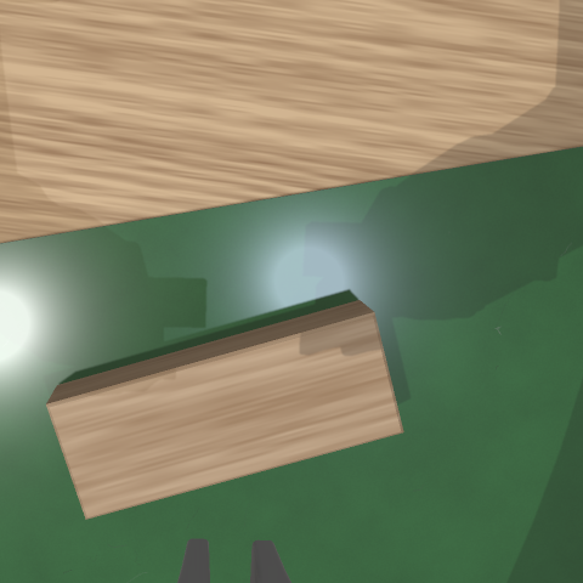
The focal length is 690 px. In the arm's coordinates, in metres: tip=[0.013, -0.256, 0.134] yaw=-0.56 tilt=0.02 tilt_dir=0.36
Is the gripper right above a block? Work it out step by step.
Block: pixel (226, 408)
Spot straight below the gripper: (212, 403)
Offset right in the image ≈ 0.005 m
Offset up in the image ≈ -0.002 m
Image right, in the arm's axes = (cos(yaw), sin(yaw)) = (cos(-0.56), sin(-0.56)) = (0.847, -0.531)
Image up, in the arm's axes = (-sin(yaw), cos(yaw)) = (0.531, 0.847)
Move = offset right × image right + offset up × image up = 0.005 × (0.847, -0.531) + (-0.002) × (0.531, 0.847) = (0.003, -0.004) m
Goal = tip + move = (0.013, -0.256) + (0.003, -0.004) = (0.016, -0.260) m
Length of the move = √(0.003² + (-0.004)²) = 0.005 m
Lined up (within 0.02 m)? 0.005 < 0.02, so yes
